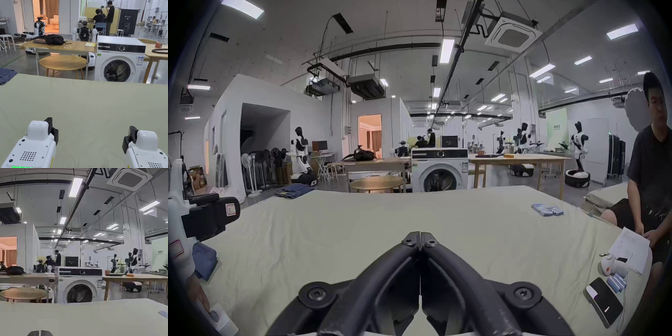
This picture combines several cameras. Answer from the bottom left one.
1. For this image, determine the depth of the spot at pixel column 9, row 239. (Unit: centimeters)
Approximately 593.9 cm
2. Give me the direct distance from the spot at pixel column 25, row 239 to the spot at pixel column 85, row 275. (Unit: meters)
Approximately 5.420 m
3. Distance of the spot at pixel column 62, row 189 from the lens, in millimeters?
Approximately 6806 mm
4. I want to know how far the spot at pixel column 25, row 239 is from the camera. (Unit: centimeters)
Approximately 592.8 cm
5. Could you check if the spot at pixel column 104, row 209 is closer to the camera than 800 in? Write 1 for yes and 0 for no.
1
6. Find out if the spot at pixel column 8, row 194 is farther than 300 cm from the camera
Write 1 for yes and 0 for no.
1
